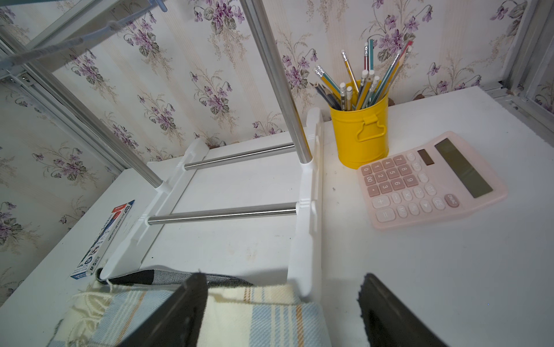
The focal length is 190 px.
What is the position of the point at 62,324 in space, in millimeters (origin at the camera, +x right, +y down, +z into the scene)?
(-348, 226, 311)

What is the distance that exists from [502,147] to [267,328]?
0.391 meters

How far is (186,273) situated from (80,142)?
2.312 ft

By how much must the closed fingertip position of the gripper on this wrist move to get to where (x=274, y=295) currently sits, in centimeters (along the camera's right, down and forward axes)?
(-0.6, 7.6, 11.8)

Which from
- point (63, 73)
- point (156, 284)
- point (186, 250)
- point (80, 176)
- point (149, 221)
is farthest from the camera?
point (80, 176)

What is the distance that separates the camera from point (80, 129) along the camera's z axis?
67.5cm

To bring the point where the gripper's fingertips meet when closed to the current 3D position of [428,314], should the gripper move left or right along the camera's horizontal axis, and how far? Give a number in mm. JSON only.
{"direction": "right", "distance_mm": 153}

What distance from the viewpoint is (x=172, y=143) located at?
0.683 meters

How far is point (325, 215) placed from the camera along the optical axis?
12.37 inches

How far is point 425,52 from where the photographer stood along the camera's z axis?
0.404 metres

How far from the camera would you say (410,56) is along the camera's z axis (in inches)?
16.24

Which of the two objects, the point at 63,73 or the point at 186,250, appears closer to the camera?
the point at 186,250

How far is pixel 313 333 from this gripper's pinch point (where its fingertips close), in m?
0.125

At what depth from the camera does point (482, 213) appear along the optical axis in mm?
238

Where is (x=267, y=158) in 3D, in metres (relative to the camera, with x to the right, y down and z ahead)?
(-0.028, -0.031, 0.475)

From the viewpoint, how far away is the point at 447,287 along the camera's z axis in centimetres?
20.7

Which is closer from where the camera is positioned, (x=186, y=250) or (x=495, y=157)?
(x=495, y=157)

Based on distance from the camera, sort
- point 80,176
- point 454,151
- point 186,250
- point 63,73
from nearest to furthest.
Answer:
point 454,151 < point 186,250 < point 63,73 < point 80,176

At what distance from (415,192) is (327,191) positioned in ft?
0.417

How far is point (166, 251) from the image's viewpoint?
387 mm

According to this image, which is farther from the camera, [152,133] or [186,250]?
[152,133]

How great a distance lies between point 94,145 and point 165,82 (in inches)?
16.55

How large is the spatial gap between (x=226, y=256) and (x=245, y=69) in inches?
15.92

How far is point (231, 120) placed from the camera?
1.919ft

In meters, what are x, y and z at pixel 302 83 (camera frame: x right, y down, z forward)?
(0.059, -0.207, 0.486)

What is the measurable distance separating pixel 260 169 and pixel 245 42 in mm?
274

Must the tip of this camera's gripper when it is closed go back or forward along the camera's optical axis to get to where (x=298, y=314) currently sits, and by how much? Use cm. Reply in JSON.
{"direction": "forward", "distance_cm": 9.6}
